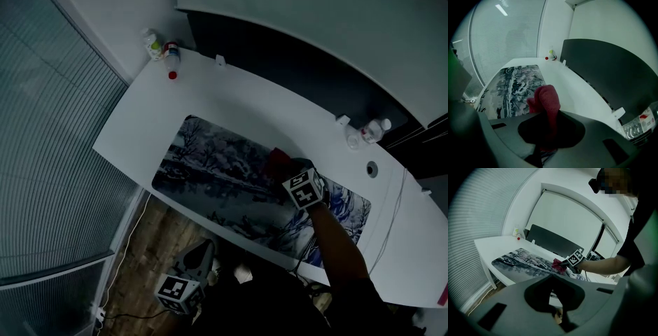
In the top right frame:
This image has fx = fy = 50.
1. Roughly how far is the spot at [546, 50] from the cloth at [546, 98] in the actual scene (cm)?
74.7 cm
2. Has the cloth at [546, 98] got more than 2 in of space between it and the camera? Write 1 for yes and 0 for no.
1
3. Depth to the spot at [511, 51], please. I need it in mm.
499 mm
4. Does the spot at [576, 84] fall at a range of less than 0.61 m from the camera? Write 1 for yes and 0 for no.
1
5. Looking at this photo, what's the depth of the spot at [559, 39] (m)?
0.565 m
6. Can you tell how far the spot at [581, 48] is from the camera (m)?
0.261 m
